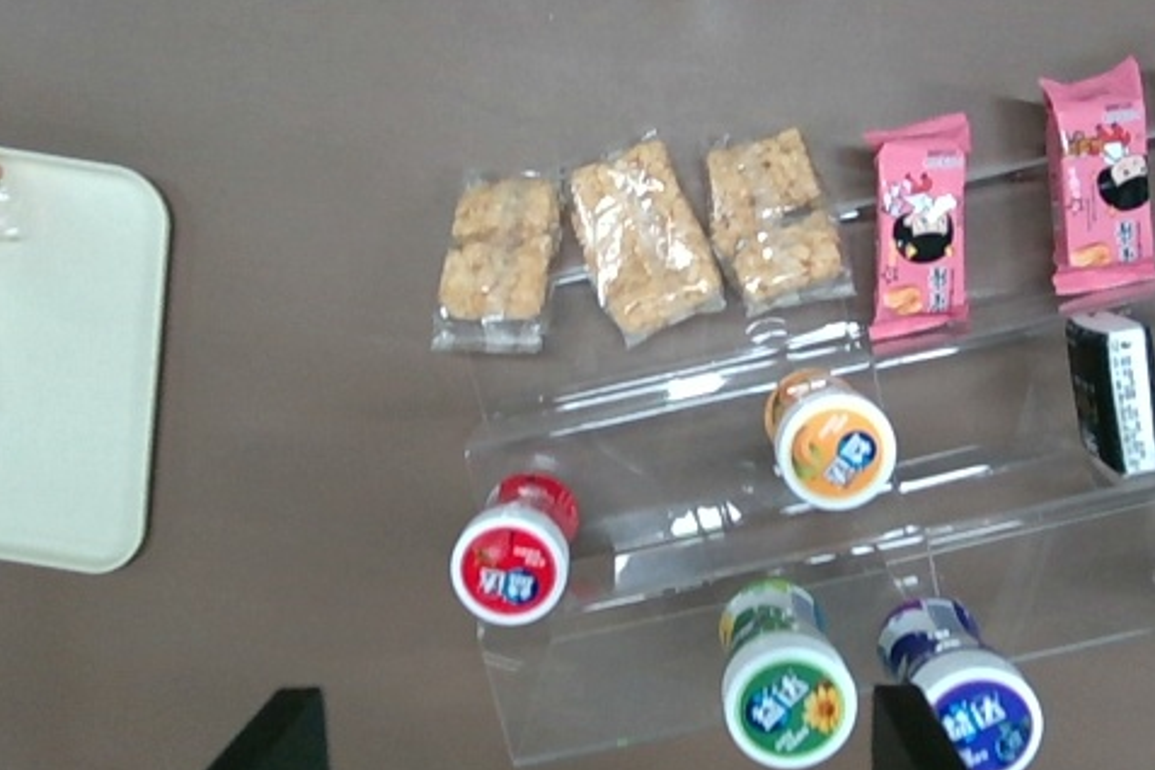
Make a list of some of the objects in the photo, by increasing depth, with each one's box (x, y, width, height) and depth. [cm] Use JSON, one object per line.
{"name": "pink snack package", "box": [867, 114, 104, 227], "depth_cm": 52.2}
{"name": "wrapped cracker pack", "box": [707, 128, 145, 189], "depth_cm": 53.9}
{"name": "wrapped cracker pack", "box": [569, 136, 155, 210], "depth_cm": 54.4}
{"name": "wrapped cracker pack", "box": [433, 174, 129, 180], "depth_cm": 54.7}

